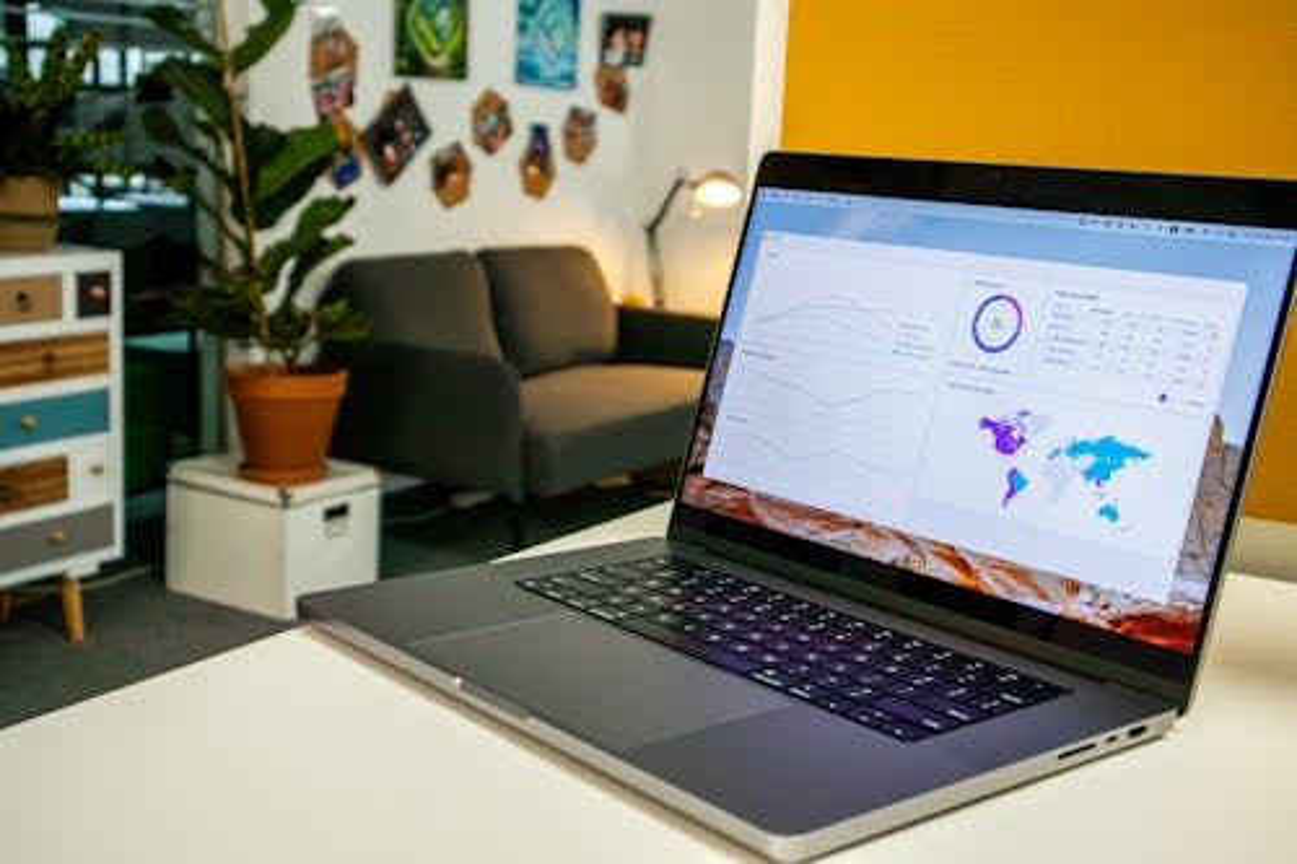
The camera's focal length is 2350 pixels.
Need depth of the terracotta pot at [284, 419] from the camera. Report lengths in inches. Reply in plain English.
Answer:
From the viewpoint of this photo, the terracotta pot at [284, 419] is 177.8 in away.
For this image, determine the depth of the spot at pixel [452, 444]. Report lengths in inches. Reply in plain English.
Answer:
The estimated depth of the spot at pixel [452, 444] from the camera is 191.0 in.
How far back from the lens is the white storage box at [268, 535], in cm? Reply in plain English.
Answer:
Looking through the camera, the white storage box at [268, 535] is about 449.8 cm away.
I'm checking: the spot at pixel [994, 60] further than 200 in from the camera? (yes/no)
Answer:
no
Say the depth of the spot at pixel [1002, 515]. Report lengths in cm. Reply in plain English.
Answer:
From where the picture was taken, the spot at pixel [1002, 515] is about 247.2 cm away.
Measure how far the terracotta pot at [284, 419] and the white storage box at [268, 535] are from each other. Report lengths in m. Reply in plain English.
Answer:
The vector from the terracotta pot at [284, 419] to the white storage box at [268, 535] has a length of 0.225 m.
